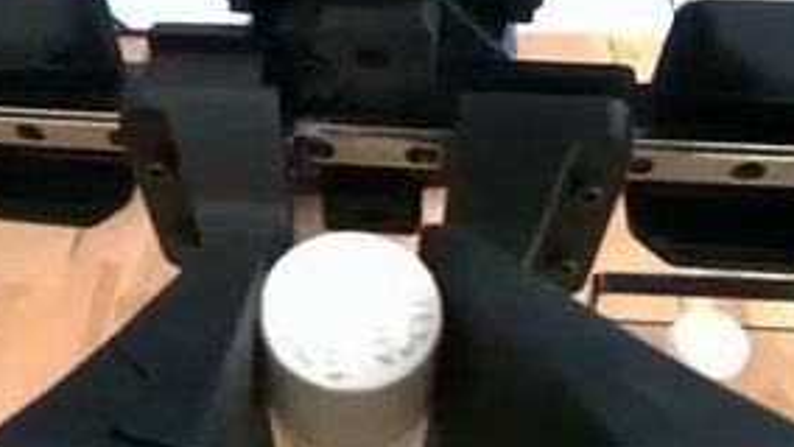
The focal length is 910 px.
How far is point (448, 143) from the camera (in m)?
0.17
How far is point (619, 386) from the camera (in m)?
0.07
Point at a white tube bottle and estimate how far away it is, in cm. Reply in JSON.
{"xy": [350, 300], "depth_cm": 8.9}
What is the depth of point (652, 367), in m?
0.07
